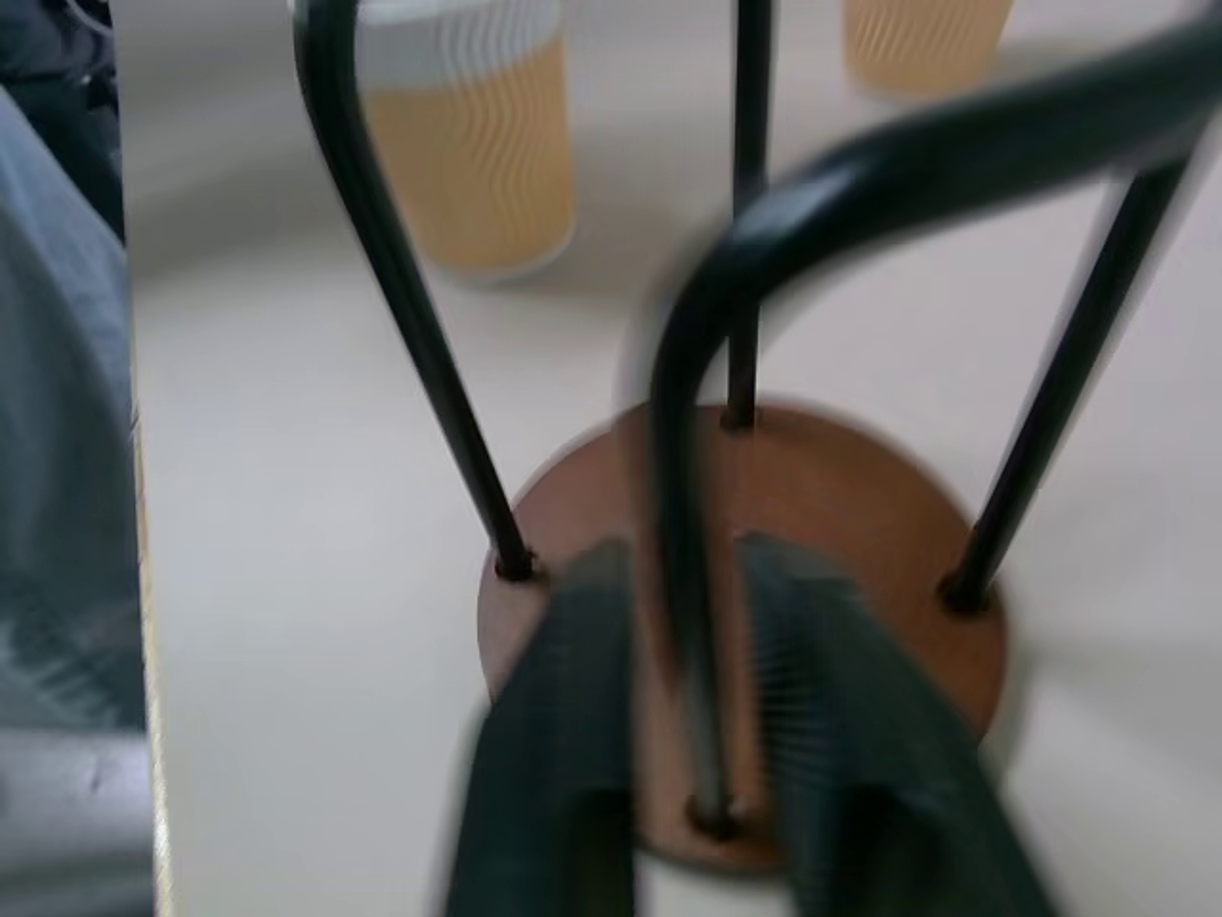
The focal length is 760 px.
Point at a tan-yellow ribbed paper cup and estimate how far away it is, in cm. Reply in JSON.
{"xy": [905, 46], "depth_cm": 26.8}
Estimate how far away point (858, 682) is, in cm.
6.7
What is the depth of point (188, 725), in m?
0.158
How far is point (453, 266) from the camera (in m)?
0.241
